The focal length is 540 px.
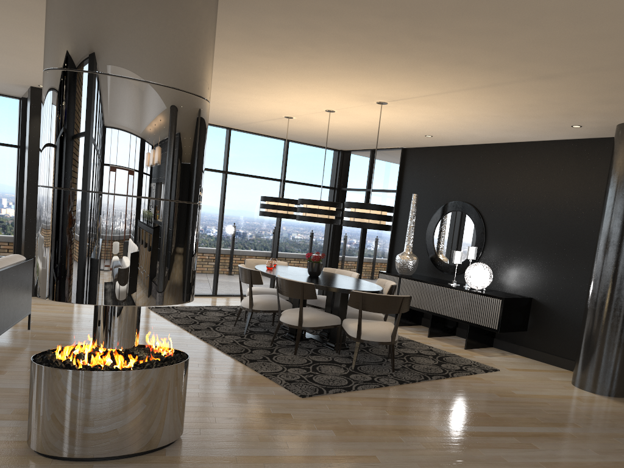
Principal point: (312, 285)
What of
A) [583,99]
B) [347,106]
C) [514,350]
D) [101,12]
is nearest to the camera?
[101,12]

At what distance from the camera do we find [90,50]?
2681mm

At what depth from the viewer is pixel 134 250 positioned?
114 inches

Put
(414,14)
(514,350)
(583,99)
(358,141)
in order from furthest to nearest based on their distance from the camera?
(358,141) > (514,350) > (583,99) > (414,14)

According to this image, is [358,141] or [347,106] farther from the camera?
[358,141]

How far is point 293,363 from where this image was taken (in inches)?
211

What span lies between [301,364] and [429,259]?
3652mm

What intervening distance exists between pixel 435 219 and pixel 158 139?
590cm

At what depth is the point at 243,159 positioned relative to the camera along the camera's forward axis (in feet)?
29.0

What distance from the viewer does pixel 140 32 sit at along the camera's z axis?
273cm

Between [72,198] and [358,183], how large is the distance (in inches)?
285

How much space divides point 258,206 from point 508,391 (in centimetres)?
536

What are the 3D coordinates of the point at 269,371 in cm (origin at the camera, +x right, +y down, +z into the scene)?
(-40, 80, 500)

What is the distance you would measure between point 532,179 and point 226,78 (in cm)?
403

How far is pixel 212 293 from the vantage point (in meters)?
8.93

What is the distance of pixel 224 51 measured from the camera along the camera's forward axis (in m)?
4.40

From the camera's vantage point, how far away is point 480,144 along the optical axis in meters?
7.51

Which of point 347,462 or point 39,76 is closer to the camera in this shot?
point 347,462

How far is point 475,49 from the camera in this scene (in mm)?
3690

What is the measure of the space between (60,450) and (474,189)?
6.32m

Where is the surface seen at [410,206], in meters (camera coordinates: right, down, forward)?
(1.57, -1.25, 8.57)

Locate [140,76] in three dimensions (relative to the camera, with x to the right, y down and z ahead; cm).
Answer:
(-88, -107, 276)

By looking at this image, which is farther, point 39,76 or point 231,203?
point 231,203
